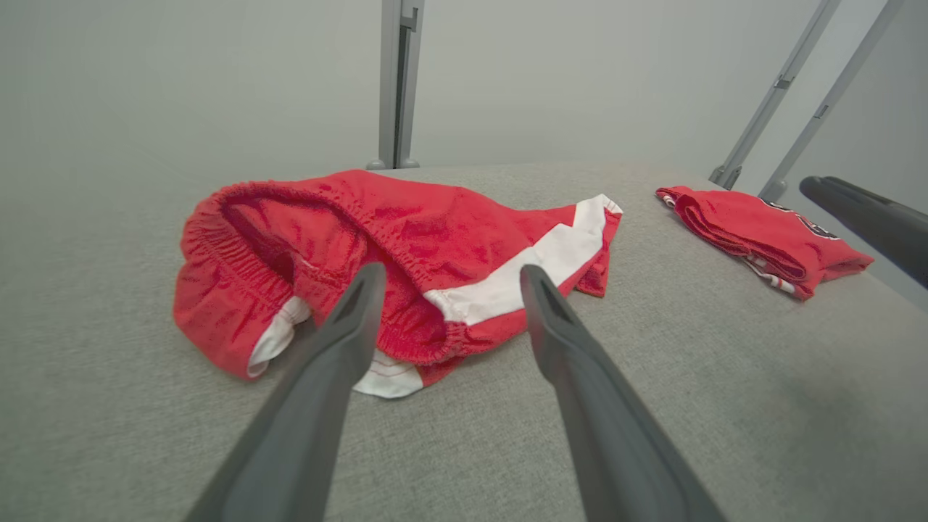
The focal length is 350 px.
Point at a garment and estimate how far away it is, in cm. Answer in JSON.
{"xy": [281, 240], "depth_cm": 16.5}
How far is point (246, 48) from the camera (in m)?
0.50
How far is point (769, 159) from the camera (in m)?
0.99
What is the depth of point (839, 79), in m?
0.81
